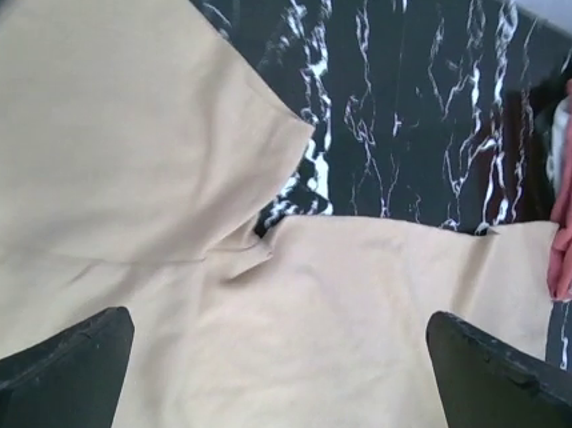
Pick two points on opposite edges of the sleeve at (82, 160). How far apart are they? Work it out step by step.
Actual size ≈ 16.6 cm
Opposite edges: (6, 244), (207, 23)
Size in the image = sqrt((207 - 6)^2 + (244 - 23)^2) = 299 px
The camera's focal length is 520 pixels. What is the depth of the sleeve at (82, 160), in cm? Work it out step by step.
Depth = focal length * actual size / size in the image = 520 * 16.6 / 299 = 28.9 cm
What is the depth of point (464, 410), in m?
0.122
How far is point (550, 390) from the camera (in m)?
0.088
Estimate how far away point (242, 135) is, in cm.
32.4
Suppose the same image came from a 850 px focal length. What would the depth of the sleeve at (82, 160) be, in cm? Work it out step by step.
Depth = focal length * actual size / size in the image = 850 * 16.6 / 299 = 47.2 cm
